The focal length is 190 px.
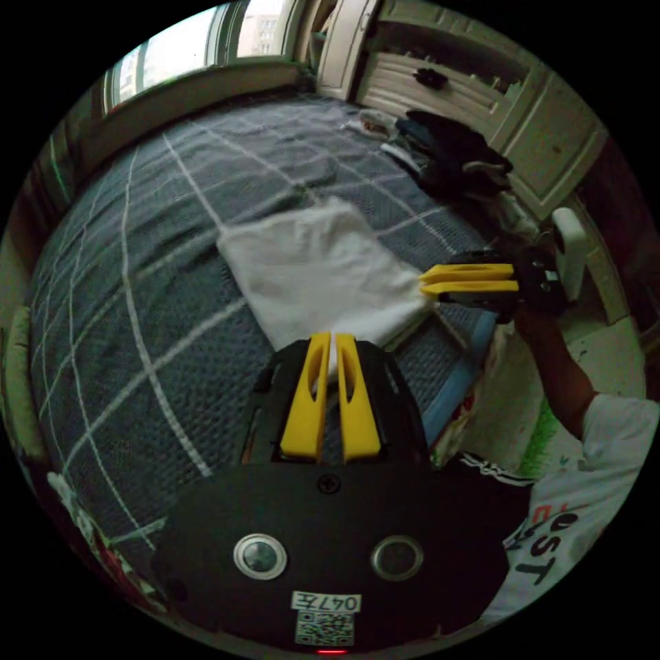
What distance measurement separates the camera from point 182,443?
15.2cm

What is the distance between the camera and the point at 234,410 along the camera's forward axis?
0.18 m

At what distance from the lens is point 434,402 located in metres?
0.22

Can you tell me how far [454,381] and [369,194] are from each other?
409mm

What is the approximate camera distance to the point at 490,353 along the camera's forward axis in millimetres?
286

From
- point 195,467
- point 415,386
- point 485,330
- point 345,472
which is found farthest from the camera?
point 485,330

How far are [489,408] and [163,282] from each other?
56.2 centimetres

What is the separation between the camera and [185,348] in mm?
189

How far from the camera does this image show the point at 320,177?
35.5cm

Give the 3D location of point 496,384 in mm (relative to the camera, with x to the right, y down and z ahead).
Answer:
(303, 93, 279)

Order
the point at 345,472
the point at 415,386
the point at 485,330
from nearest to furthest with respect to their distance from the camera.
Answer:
the point at 345,472 → the point at 415,386 → the point at 485,330

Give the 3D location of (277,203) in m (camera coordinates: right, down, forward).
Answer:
(-0.101, -0.235, 0.294)

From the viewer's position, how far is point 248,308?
0.22m

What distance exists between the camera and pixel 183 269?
0.22 meters

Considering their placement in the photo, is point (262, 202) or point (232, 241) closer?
point (232, 241)

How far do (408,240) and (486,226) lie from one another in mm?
404

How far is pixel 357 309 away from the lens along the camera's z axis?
24.7 cm

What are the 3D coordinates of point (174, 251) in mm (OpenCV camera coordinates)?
(-253, -132, 228)

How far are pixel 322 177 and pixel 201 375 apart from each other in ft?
1.48

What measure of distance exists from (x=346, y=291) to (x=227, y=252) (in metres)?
0.17

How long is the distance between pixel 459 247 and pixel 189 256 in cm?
52.4

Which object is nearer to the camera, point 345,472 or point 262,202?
point 345,472

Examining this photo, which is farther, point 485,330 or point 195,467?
point 485,330
